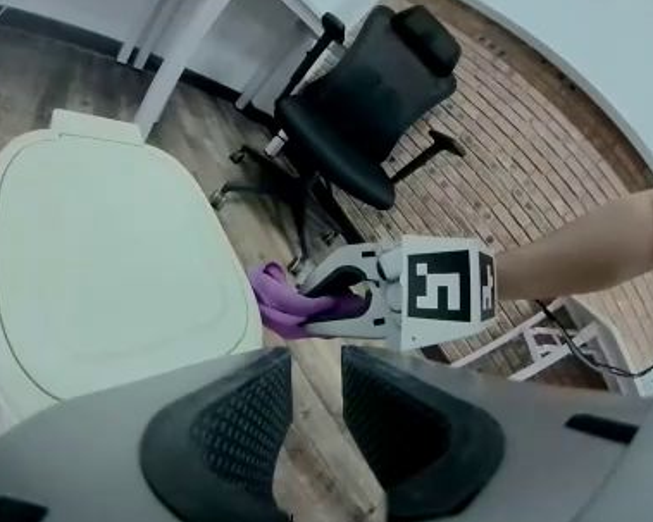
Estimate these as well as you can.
Compute the depth of the surface at (469, 243) in camera coordinates.
Options: 17.4 cm | 8.0 cm | 3.7 cm
Answer: 17.4 cm
Compute the depth of the surface at (357, 73) in camera coordinates.
Options: 15.8 cm | 92.3 cm | 28.5 cm | 51.3 cm
Answer: 92.3 cm
Compute the depth of the surface at (228, 281) in camera coordinates.
Options: 22.3 cm | 41.4 cm | 6.4 cm | 12.0 cm
Answer: 22.3 cm
Compute the depth of the surface at (83, 316) in camera coordinates.
Options: 5.7 cm | 12.1 cm | 25.6 cm
Answer: 12.1 cm
Compute the depth of the surface at (486, 226) in camera coordinates.
Options: 112.1 cm | 79.8 cm | 157.6 cm | 56.7 cm
Answer: 112.1 cm
Compute the depth of the surface at (371, 219) in camera coordinates.
Options: 141.0 cm | 76.9 cm
Answer: 141.0 cm
What is the distance between the camera and the surface at (304, 455)?
Options: 58.1 cm | 103.3 cm
Answer: 58.1 cm
Give an estimate of the distance between the surface at (371, 219) and the surface at (469, 243).
Options: 126.3 cm | 245.8 cm | 33.3 cm | 64.9 cm
Answer: 126.3 cm
